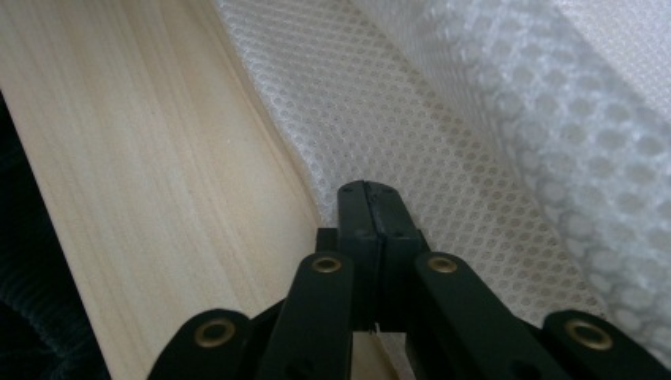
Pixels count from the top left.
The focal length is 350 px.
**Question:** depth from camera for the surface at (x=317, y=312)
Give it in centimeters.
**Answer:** around 5.0 centimeters

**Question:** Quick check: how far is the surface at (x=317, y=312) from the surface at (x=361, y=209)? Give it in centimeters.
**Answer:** around 3.5 centimeters

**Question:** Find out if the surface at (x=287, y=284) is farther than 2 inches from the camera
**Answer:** yes

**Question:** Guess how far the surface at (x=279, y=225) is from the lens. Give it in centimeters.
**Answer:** around 11.3 centimeters

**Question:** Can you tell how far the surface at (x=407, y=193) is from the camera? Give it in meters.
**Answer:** around 0.103 meters

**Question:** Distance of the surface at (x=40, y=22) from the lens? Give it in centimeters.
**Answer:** around 12.7 centimeters

